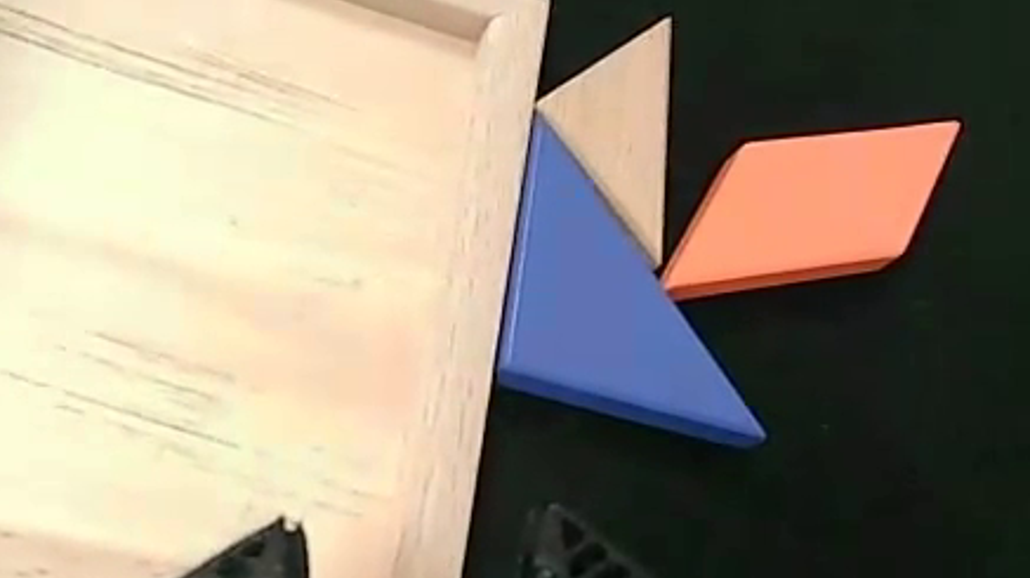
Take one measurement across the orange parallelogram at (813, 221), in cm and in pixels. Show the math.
Real span ≈ 2.6 cm
Endpoints: (801, 138), (822, 278)
Span in pixels = √((822 − 801)² + (278 − 138)²) = 142 px
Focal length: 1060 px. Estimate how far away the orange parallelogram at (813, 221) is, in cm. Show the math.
Depth = focal length × real span ÷ span in pixels = 1060 × 2.6 ÷ 142 = 19.4 cm
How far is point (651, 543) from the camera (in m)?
0.172
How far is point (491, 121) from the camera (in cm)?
18.1
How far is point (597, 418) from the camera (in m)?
0.176
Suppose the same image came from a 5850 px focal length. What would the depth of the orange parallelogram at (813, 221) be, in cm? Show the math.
Depth = focal length × real span ÷ span in pixels = 5850 × 2.6 ÷ 142 = 107.1 cm
